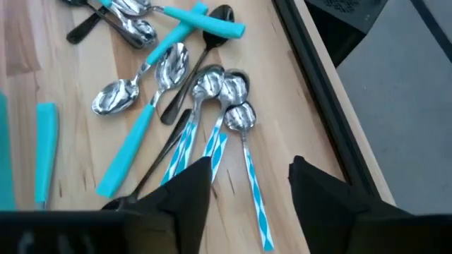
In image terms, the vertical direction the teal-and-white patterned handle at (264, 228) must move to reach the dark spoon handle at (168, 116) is up.
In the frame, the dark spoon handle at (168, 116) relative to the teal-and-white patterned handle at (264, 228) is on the left.
